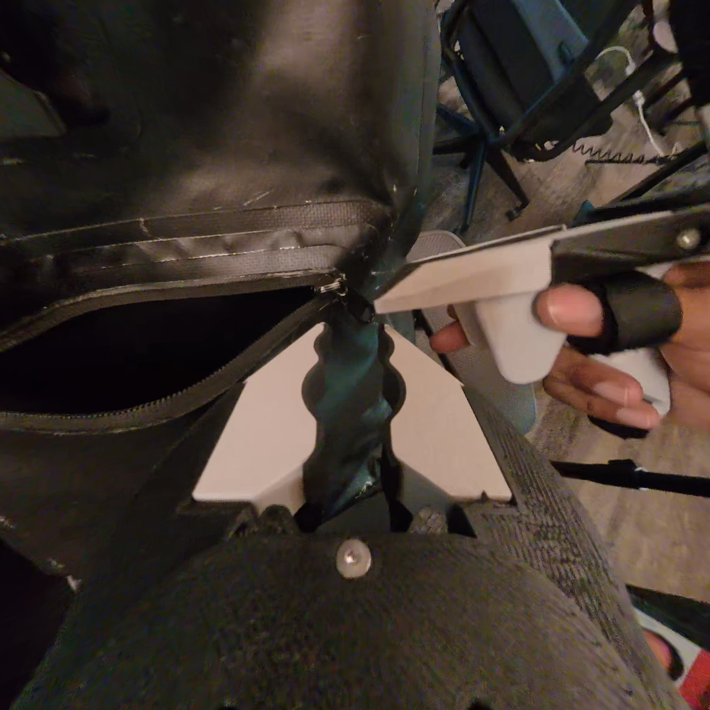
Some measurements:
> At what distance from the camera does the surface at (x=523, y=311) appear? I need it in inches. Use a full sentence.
Looking through the camera, the surface at (x=523, y=311) is about 4.7 in away.
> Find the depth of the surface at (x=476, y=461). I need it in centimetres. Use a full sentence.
The surface at (x=476, y=461) lies at roughly 7.1 cm from the camera.
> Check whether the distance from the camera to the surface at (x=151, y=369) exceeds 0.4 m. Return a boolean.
False
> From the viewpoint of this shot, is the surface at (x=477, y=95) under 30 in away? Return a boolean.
False
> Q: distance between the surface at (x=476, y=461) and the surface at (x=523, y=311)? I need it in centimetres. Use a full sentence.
The surface at (x=476, y=461) and the surface at (x=523, y=311) sit about 7.6 cm from each other.
